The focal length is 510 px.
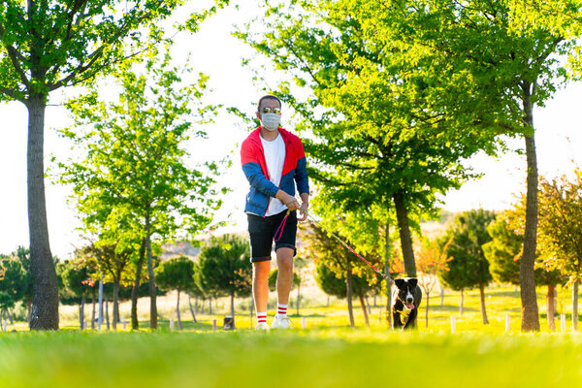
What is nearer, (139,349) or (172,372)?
(172,372)

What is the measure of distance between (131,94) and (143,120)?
1.17 m

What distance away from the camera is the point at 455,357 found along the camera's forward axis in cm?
120

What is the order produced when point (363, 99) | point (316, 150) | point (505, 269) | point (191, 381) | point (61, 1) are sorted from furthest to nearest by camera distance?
point (505, 269) → point (316, 150) → point (363, 99) → point (61, 1) → point (191, 381)

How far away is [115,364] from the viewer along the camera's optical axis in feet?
4.11

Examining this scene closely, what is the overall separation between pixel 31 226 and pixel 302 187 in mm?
6723

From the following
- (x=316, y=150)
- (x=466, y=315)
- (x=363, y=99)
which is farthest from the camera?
(x=466, y=315)

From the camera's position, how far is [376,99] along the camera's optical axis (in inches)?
516

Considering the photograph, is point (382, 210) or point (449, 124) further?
point (382, 210)

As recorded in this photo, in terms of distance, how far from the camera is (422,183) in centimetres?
1535

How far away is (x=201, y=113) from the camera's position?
22.1 meters

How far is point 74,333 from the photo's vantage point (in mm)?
3574

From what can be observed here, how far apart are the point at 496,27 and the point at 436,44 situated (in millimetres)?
1296

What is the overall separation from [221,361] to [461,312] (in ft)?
177

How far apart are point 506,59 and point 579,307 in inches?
2265

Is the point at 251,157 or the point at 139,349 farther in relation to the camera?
the point at 251,157

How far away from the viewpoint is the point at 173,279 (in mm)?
68312

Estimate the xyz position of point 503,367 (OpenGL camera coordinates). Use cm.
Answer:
(47, -38, -112)

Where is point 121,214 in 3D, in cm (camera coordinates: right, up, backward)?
(-665, -82, -2009)

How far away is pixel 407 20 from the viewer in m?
11.9

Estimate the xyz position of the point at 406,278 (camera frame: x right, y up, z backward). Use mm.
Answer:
(1679, -1229, -7410)

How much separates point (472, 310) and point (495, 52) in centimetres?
5590

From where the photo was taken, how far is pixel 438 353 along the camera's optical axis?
1.22m
